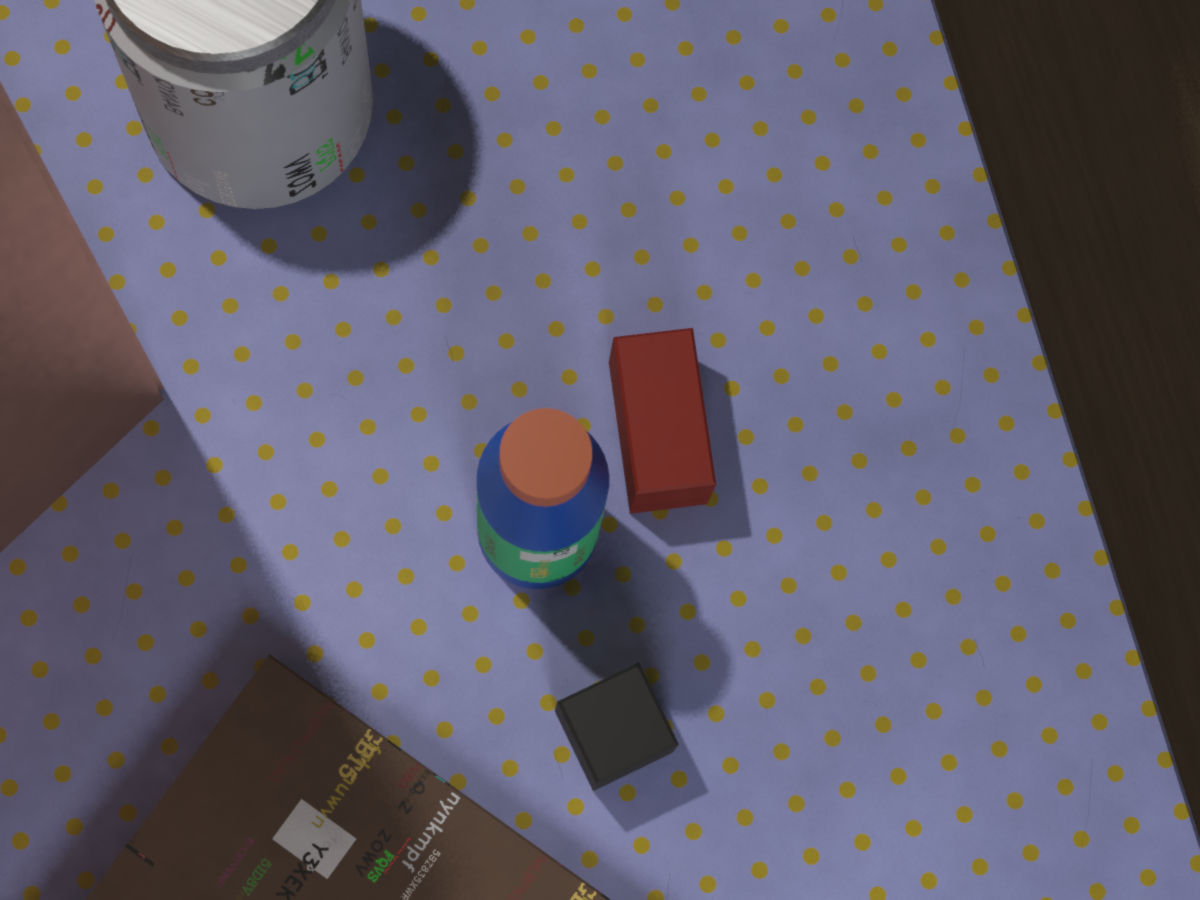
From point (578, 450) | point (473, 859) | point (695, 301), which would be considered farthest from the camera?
point (695, 301)

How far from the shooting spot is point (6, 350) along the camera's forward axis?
0.730 m

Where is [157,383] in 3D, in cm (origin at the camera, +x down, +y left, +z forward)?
(-2.5, 16.6, 88.9)

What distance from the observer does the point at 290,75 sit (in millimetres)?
795

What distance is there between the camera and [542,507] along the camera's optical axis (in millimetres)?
779

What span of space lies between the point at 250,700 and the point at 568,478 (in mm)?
172

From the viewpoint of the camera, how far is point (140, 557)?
88.4cm

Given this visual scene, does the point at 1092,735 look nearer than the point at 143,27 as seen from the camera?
No

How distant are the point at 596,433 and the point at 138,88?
214 millimetres

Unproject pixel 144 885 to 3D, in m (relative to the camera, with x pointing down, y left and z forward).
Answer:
(0.155, 0.163, 0.844)

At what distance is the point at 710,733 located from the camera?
87.9 cm

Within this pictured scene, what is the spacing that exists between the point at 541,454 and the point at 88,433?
0.624 feet

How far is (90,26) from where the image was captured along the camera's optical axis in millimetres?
930

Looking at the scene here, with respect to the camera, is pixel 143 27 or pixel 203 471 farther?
pixel 203 471

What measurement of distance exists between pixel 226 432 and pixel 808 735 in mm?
247

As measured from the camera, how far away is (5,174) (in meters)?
0.632

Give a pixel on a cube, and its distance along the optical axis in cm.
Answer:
[616,726], 84.5 cm

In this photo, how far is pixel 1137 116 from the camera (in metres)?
1.631
